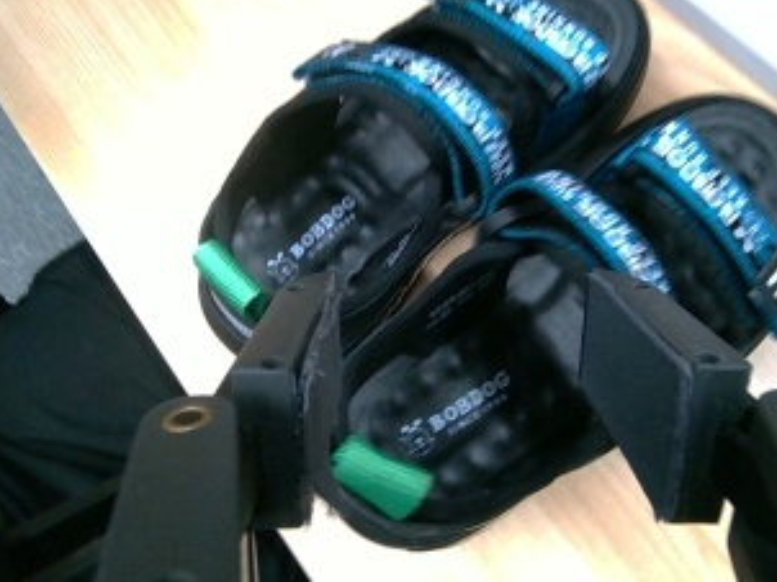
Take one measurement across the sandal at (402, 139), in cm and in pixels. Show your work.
True size ≈ 6.4 cm
Endpoints: (329, 50), (471, 223)
Apparent size = √((471 - 329)² + (223 - 50)²) = 224 px
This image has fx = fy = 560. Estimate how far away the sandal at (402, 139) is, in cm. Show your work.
Distance = focal length × true size / apparent size = 560 × 6.4 / 224 = 16.0 cm
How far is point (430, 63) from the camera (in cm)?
15.3
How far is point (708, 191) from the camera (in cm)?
14.9
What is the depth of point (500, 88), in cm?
16.8
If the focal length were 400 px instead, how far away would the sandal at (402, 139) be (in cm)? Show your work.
Distance = focal length × true size / apparent size = 400 × 6.4 / 224 = 11.4 cm
